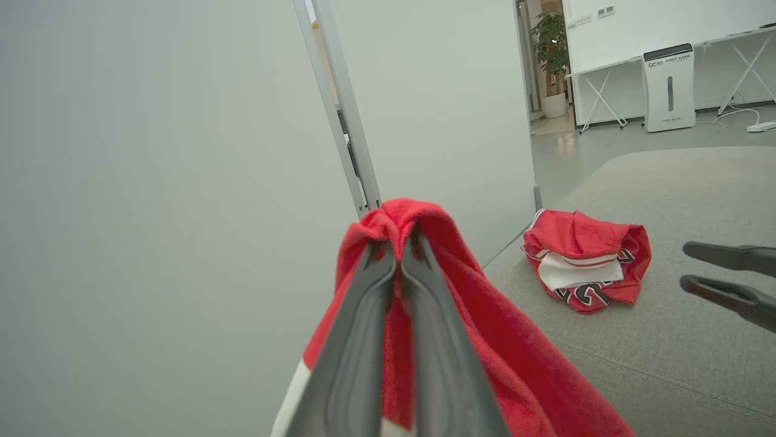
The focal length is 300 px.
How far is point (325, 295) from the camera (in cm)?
68.7
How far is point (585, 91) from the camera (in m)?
3.429
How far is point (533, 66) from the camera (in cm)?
449.9
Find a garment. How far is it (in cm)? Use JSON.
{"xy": [588, 254], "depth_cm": 39.3}
